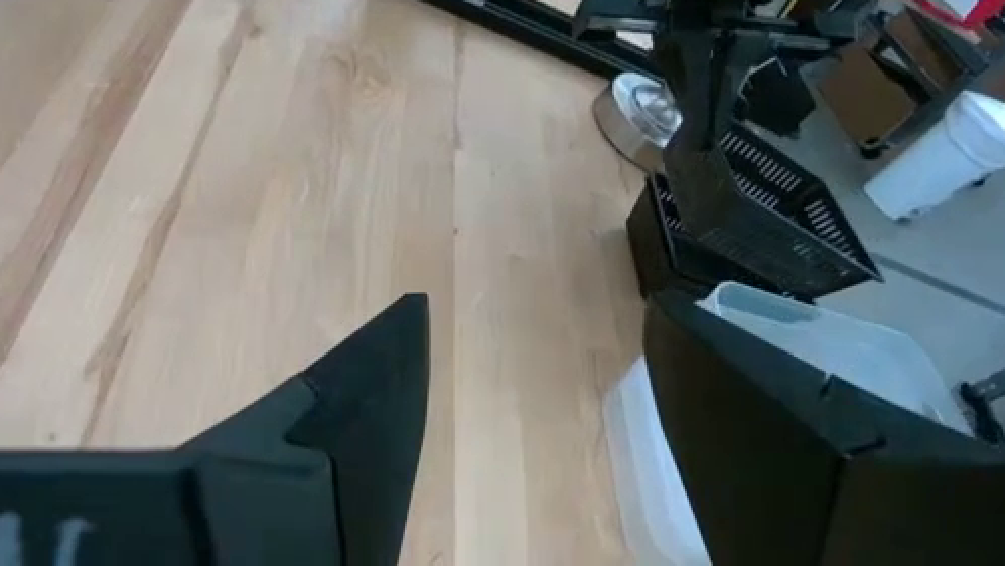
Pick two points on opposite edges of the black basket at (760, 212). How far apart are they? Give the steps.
True span ≈ 15.6 cm
Opposite edges: (670, 147), (858, 282)
Span in pixels = sqrt((858 - 670)^2 + (282 - 147)^2) = 231 px
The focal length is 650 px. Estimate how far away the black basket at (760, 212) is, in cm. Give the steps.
Distance from the camera = focal length * true span / span in pixels = 650 * 15.6 / 231 = 43.9 cm
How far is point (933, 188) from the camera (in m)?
2.908
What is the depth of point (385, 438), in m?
0.074
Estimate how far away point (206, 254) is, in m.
0.383
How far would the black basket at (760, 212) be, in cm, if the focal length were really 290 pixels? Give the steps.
Distance from the camera = focal length * true span / span in pixels = 290 * 15.6 / 231 = 19.6 cm
